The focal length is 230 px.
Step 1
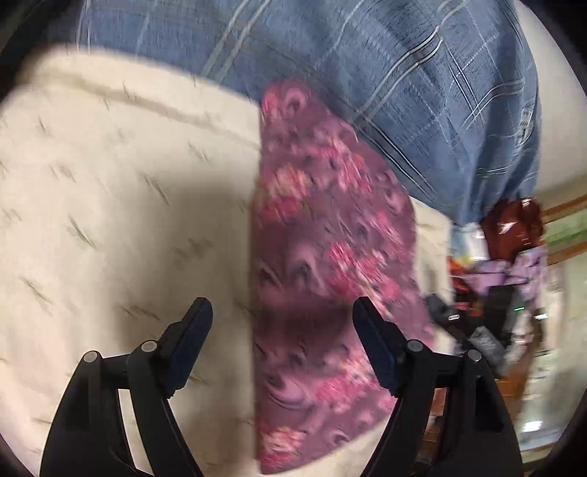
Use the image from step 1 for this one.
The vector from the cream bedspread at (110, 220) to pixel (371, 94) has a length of 29 cm.
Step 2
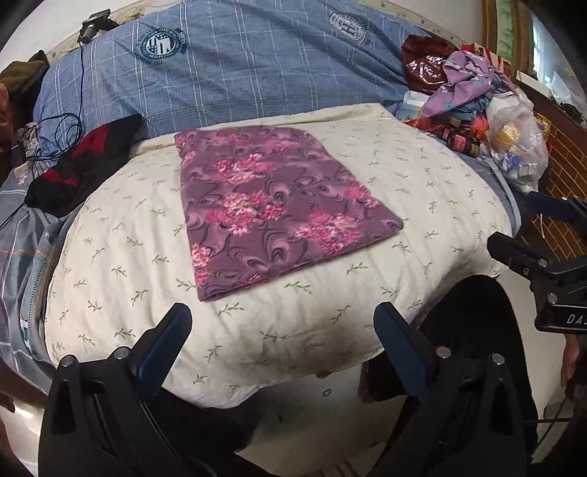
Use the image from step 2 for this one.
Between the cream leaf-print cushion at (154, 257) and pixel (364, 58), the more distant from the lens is pixel (364, 58).
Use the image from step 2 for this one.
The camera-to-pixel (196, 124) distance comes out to 53 cm.
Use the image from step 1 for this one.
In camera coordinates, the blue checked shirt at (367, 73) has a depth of 20 cm.
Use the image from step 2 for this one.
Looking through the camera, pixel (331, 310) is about 21 cm away.
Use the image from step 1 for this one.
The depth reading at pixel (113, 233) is 11 cm.
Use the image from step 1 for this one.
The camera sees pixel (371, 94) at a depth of 22 cm.
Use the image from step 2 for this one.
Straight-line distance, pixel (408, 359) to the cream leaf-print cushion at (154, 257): 27 cm.
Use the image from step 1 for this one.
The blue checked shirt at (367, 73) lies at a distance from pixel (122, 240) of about 29 cm.
